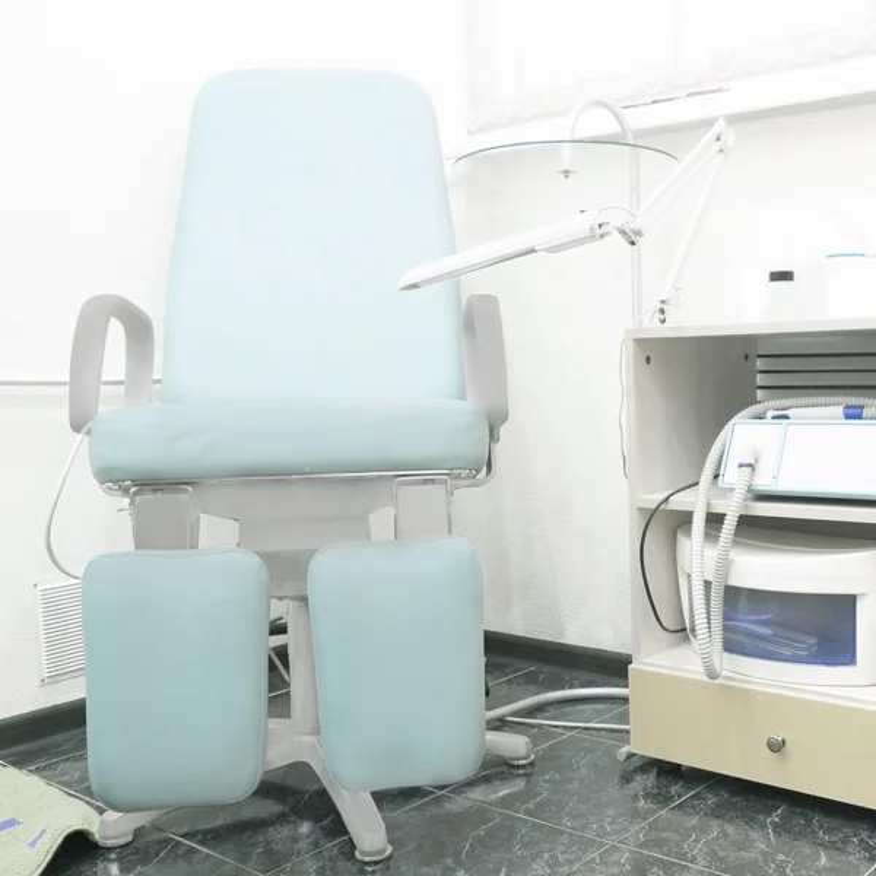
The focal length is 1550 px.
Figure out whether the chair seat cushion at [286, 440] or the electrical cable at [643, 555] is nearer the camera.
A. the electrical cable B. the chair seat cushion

B

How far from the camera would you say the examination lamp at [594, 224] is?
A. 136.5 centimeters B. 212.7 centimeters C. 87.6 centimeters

B

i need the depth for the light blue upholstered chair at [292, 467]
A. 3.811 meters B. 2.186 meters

B

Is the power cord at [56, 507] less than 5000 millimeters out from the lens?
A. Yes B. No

A

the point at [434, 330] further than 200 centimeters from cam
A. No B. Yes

B

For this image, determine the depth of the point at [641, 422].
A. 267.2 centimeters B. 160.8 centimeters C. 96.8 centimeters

A

